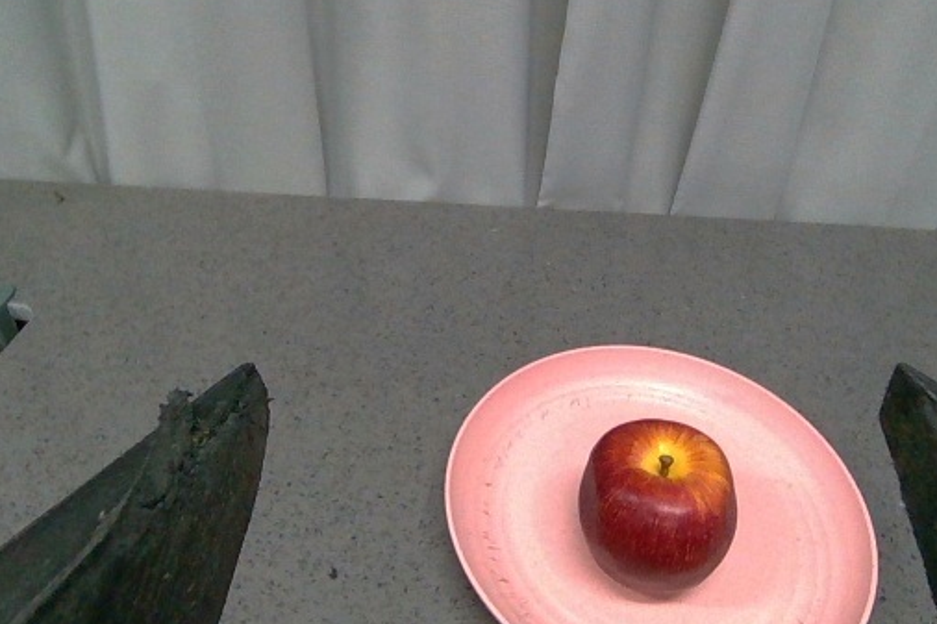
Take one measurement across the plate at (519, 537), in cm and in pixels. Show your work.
Physical size ≈ 22.6 cm
Edges: (447, 516), (869, 516)
Size in pixels = 869 - 447 = 422 px
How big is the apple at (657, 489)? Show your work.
Physical size ≈ 8.2 cm
Edges: (657, 419), (657, 593)
Size in pixels = 593 - 419 = 174 px
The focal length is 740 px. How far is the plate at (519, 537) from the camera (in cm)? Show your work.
Depth = focal length * physical size / size in pixels = 740 * 22.6 / 422 = 39.6 cm
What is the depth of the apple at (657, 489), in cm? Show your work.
Depth = focal length * physical size / size in pixels = 740 * 8.2 / 174 = 34.9 cm
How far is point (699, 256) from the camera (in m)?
0.653
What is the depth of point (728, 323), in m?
0.577
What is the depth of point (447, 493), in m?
0.387
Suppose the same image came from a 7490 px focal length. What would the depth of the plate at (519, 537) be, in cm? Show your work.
Depth = focal length * physical size / size in pixels = 7490 * 22.6 / 422 = 401.1 cm
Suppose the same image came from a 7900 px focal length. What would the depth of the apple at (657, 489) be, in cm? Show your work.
Depth = focal length * physical size / size in pixels = 7900 * 8.2 / 174 = 372.3 cm
